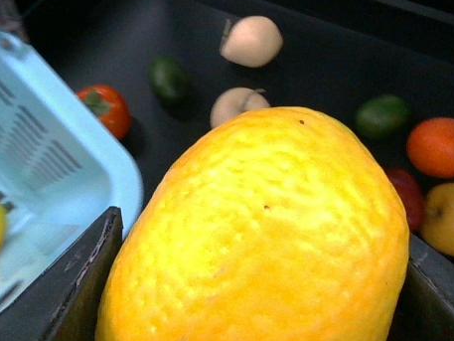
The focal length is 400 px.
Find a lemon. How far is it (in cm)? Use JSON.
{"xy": [262, 256], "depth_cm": 6.4}
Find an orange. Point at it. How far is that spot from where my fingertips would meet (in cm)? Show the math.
Where the fingertips would meet: pixel (235, 220), depth ~ 10.0 cm
Orange: pixel (441, 147), depth ~ 51.5 cm
Ahead = object depth - fingertip depth = 51.5 - 10.0 = 41.5 cm
Right of the fingertips ~ 30.3 cm
Down from the fingertips ~ -0.2 cm
Straight-line distance = sqrt(ahead**2 + right**2 + down**2) = sqrt(41.5**2 + 30.3**2 + (-0.2)**2) = 51.4 cm
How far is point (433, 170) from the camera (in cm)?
52.6
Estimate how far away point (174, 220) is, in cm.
7.1
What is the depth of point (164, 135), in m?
0.598
